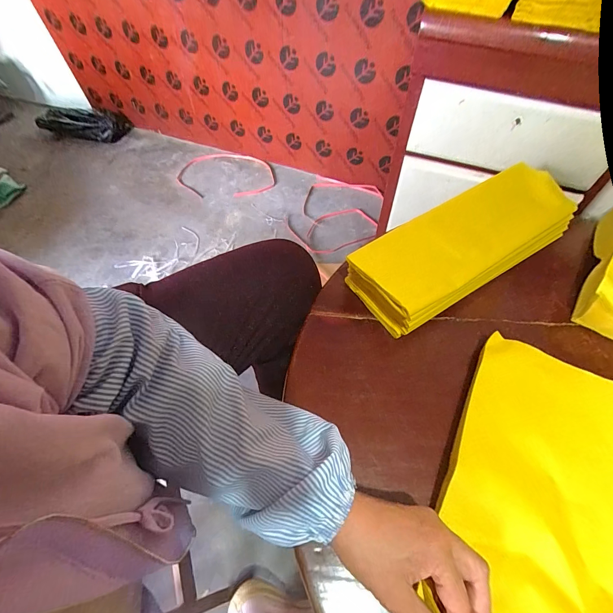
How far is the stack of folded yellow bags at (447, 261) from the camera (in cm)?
46.9
